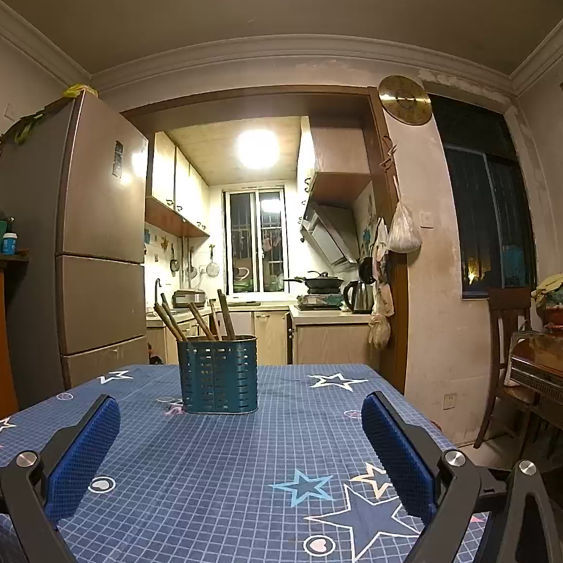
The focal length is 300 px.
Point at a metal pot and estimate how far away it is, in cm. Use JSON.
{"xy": [326, 283], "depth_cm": 226.6}
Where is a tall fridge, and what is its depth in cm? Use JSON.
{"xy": [70, 186], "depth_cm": 89.1}
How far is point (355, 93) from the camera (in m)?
1.32
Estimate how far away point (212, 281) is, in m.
3.69
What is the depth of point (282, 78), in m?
1.38
